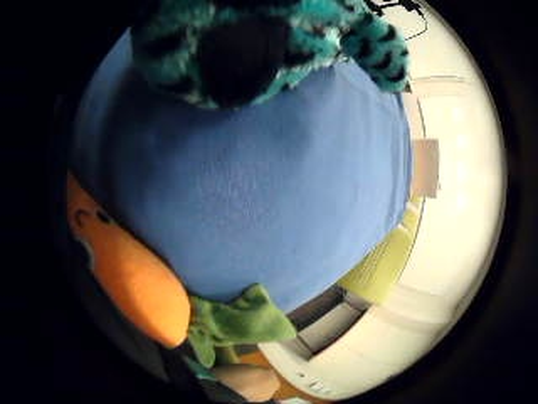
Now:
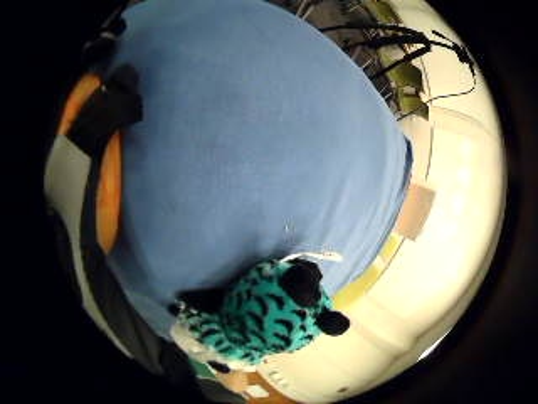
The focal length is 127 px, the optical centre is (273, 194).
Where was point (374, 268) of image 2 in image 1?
[402, 237]
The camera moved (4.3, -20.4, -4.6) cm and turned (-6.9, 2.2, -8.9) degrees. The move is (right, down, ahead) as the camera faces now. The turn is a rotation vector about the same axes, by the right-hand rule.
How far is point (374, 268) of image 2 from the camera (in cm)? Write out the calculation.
Match in image 1: (402, 237)
Lens distortion: too large to triangulate
Estimated depth ≈ 66.6 cm
